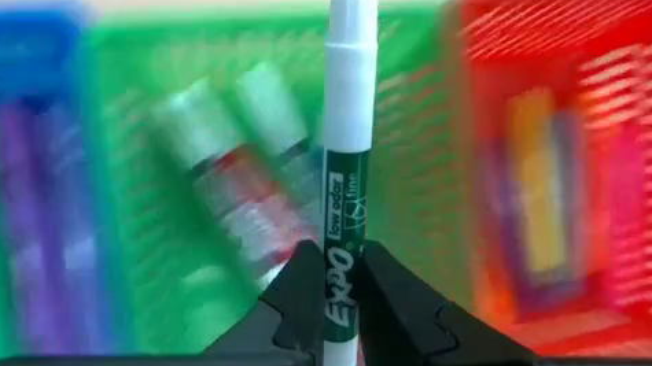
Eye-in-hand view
How far off is the white cap at pixel (x=346, y=145) from whoever took this picture? I need it in meters.
about 0.086 metres

Please report the distance between the lens and the green basket at pixel (x=179, y=104). I need it in meters.
about 0.163 metres

the red basket at pixel (x=577, y=159) further than 0.28 metres from cam
Reply YES or NO.
NO

Tell me how far into the scene the point at (x=505, y=152) sits, measured from the camera. I need it in meters.
about 0.207 metres

Quick one: the point at (x=615, y=317) or the point at (x=283, y=126), which is farther out from the camera?
the point at (x=615, y=317)

